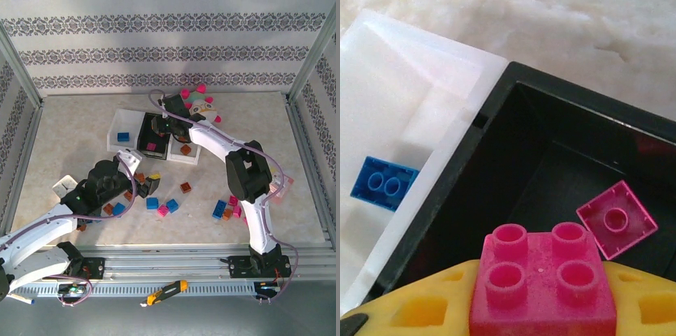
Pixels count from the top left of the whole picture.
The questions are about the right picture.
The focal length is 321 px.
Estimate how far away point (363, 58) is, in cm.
21.1
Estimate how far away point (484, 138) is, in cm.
15.0
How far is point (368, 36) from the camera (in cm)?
20.6
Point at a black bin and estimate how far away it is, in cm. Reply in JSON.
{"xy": [629, 122], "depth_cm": 13.1}
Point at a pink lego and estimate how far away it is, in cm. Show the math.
Location: (539, 298)
Edges: (476, 286), (609, 286)
Apparent size = 609 - 476 = 133 px
Real size: about 3.2 cm
Distance from the camera = focal length * real size / apparent size = 321 * 3.2 / 133 = 7.7 cm
